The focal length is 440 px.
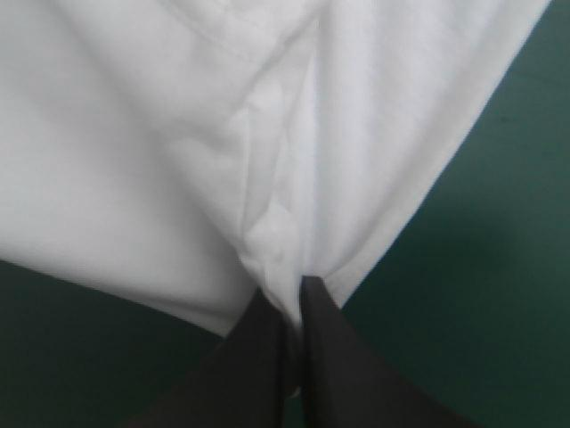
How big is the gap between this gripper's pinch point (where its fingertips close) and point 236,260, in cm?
2.1

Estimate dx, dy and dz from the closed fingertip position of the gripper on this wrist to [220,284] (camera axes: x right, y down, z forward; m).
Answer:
(-0.020, -0.005, 0.007)

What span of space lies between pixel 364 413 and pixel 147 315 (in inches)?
3.67

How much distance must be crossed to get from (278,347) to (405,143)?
65 millimetres

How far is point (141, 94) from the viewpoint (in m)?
0.119

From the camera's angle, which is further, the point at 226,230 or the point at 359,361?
the point at 226,230

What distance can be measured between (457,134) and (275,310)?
0.066 meters

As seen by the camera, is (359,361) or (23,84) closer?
(359,361)

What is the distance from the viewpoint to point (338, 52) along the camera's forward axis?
0.116 metres

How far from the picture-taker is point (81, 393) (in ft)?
0.481

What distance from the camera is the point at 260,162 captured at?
12.1 centimetres

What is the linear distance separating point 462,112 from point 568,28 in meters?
0.030

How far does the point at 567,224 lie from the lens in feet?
0.391

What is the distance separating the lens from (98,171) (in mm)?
127

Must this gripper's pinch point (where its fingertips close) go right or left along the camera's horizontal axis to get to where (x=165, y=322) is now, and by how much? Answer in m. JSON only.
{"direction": "left", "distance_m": 0.038}

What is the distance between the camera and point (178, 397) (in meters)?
0.067

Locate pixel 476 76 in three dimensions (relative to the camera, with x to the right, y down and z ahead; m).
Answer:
(0.050, -0.030, 0.115)

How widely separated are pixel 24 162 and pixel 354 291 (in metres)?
0.101

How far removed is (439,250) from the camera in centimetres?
12.3

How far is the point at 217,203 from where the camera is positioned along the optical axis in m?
0.122

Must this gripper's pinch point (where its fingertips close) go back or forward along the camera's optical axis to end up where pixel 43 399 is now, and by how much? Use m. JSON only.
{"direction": "forward", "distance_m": 0.027}

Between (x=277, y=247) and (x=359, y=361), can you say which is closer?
(x=359, y=361)

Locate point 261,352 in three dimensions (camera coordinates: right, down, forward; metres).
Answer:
(-0.004, 0.029, 0.081)

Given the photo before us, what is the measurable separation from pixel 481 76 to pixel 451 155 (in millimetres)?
21

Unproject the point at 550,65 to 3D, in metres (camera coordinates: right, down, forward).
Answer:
(0.066, -0.032, 0.110)
